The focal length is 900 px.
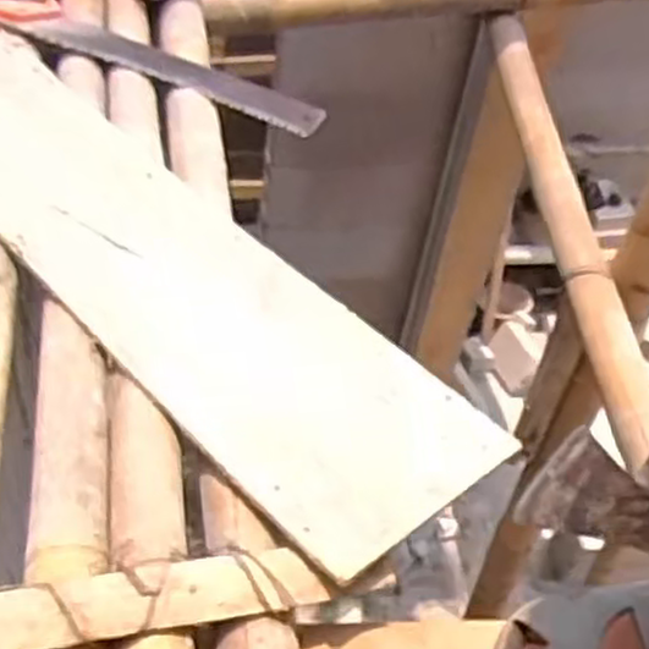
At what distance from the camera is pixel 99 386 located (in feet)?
2.544

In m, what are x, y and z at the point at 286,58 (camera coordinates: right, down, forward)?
(-0.082, -0.559, 1.942)

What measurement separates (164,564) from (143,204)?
0.426 m

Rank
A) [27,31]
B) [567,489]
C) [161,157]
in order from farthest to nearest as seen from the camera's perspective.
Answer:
[27,31]
[161,157]
[567,489]

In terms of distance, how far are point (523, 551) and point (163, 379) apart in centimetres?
96.1

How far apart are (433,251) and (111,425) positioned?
6.586ft

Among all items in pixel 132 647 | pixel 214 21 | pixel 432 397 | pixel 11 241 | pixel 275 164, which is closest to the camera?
pixel 132 647

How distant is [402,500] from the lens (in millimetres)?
702

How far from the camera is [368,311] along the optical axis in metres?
2.752

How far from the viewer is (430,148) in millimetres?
2358

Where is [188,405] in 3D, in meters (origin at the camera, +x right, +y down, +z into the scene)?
(-0.116, 0.069, 0.767)

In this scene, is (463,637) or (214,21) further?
(214,21)

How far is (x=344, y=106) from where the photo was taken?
7.088 ft

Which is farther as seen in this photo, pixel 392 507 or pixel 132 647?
pixel 392 507

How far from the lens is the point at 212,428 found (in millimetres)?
745

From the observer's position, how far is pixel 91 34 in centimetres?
121.2

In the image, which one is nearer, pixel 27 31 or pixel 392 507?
pixel 392 507

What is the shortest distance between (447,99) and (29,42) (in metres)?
1.276

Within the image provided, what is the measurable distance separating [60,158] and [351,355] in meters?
0.416

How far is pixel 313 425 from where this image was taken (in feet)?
2.456

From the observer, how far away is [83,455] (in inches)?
28.33

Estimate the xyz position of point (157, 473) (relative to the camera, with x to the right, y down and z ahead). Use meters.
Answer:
(-0.134, 0.120, 0.713)

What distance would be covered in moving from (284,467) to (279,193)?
172.6cm
